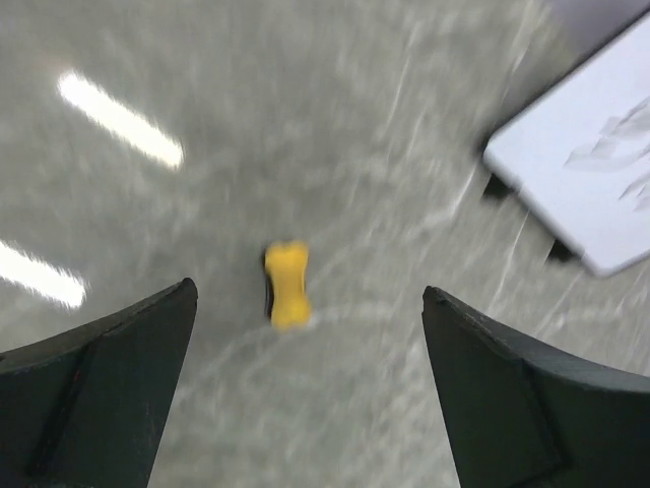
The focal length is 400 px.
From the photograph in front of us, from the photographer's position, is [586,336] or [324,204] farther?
[586,336]

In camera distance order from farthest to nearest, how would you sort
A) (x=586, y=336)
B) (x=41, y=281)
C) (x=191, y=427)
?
1. (x=586, y=336)
2. (x=191, y=427)
3. (x=41, y=281)

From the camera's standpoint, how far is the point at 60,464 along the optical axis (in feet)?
0.230

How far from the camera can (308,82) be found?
34.3cm

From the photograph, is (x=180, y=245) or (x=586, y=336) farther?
(x=586, y=336)

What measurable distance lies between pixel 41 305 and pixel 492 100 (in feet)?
1.523

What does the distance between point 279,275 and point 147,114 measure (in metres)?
0.161

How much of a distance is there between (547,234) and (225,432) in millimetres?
446

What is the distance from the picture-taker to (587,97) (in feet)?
1.204

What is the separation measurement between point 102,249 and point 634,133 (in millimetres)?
497

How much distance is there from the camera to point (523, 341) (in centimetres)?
9.4

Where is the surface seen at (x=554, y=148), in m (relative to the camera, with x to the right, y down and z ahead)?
(0.237, -0.100, 0.404)

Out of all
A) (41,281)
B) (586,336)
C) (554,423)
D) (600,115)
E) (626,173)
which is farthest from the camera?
(586,336)

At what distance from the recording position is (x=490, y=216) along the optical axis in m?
0.459

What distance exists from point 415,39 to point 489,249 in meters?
0.245

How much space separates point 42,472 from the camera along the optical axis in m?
0.066

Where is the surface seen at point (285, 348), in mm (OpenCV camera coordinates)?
(-35, 95, 373)

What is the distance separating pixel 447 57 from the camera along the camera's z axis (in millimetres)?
400

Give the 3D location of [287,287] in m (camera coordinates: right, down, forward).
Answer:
(-0.031, 0.035, 0.343)

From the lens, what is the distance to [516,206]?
18.73 inches

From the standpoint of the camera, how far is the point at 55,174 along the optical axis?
0.275m

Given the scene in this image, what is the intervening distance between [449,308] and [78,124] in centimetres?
28.1
